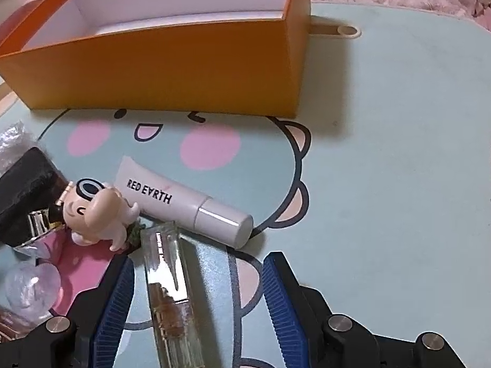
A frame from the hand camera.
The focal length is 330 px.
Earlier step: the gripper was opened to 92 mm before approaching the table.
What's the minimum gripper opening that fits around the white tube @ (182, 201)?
0.7 inches

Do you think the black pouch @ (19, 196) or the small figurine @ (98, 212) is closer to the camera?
the small figurine

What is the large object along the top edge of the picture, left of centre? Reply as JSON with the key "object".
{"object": "orange box"}

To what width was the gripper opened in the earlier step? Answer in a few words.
92 mm

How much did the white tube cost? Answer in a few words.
Can't tell from the photo.

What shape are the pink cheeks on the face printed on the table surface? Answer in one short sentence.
They are oval.

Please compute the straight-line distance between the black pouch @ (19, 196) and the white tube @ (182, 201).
3.9 inches

